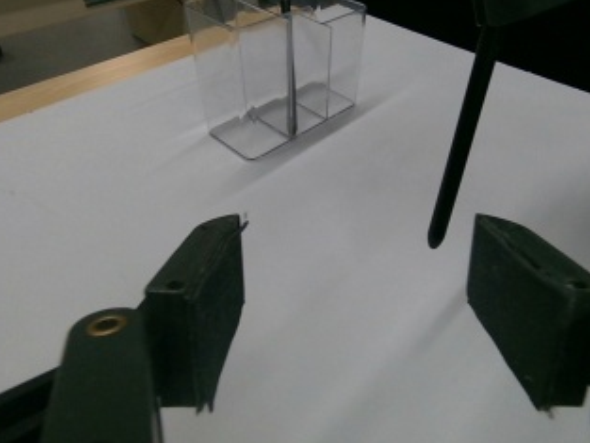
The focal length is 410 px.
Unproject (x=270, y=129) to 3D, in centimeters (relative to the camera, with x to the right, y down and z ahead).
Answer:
(-1.8, -7.0, 31.1)

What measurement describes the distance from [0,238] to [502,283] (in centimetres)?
29.3

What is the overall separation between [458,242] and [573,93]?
0.836ft

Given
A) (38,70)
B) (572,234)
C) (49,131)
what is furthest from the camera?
(38,70)

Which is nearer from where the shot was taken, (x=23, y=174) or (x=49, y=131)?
(x=23, y=174)

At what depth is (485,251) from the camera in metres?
0.091

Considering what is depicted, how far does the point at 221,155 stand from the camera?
0.323 meters

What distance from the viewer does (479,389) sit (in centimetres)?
19.2

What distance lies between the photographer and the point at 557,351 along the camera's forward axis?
68 millimetres

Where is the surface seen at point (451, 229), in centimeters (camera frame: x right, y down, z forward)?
(10.3, 0.5, 26.5)

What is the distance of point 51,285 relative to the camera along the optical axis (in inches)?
9.48

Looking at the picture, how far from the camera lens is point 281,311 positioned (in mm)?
225

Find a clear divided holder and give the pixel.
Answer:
[279, 70]

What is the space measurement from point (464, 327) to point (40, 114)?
379 millimetres

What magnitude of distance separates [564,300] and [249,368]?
0.164 m

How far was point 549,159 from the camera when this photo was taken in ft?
1.027

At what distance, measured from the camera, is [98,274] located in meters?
0.246

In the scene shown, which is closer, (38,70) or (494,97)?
(494,97)
